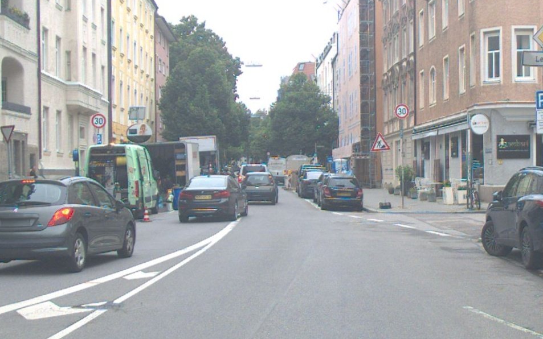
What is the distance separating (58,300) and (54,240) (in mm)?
2639

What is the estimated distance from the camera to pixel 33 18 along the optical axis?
138ft

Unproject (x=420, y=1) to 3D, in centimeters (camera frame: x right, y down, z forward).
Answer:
(870, -936, 5330)

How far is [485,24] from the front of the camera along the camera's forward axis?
3695 centimetres

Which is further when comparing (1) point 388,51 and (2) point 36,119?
(1) point 388,51

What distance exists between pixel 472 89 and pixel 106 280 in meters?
27.2

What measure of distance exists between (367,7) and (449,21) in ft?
95.1

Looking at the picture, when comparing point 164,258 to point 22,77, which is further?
point 22,77

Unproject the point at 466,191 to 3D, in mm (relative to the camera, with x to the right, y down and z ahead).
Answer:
(8089, 856, 37677)

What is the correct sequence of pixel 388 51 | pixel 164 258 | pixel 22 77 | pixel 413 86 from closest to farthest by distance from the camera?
1. pixel 164 258
2. pixel 22 77
3. pixel 413 86
4. pixel 388 51

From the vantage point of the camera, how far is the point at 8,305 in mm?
11188

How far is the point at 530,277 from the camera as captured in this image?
13.9 metres

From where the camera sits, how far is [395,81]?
6299 centimetres

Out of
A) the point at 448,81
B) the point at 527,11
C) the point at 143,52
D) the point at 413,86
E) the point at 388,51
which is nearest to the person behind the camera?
the point at 527,11

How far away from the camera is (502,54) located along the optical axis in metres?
36.4

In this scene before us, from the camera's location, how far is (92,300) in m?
11.5

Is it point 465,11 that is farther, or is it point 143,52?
point 143,52

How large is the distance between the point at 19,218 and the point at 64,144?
34.8 meters

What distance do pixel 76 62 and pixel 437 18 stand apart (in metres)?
19.0

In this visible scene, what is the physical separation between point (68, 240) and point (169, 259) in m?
3.23

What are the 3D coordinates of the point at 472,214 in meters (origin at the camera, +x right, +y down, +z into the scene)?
(7.11, 1.52, 32.20)

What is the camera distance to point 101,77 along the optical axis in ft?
181

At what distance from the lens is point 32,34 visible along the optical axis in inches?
1651
